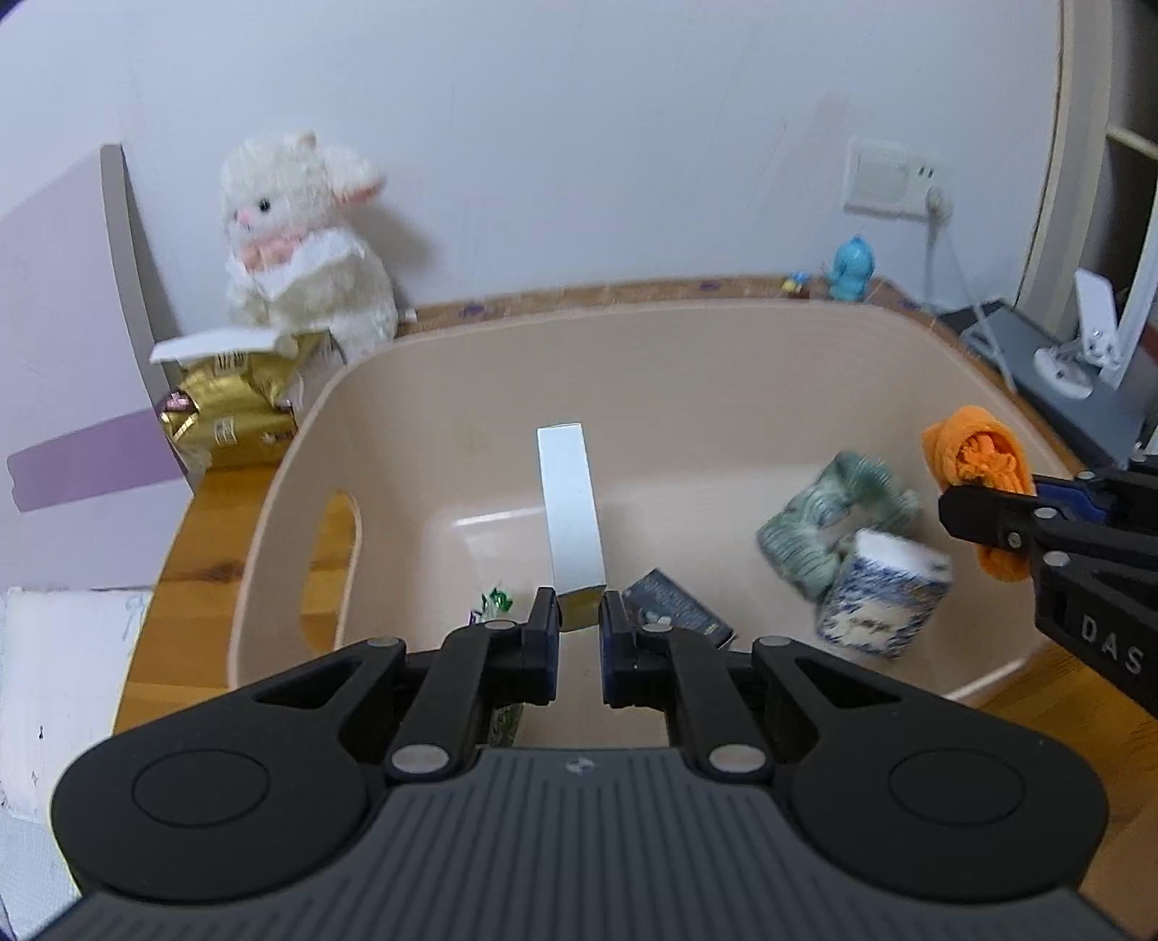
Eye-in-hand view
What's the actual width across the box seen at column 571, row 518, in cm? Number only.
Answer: 1.4
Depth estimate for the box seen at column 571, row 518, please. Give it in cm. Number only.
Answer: 15.2
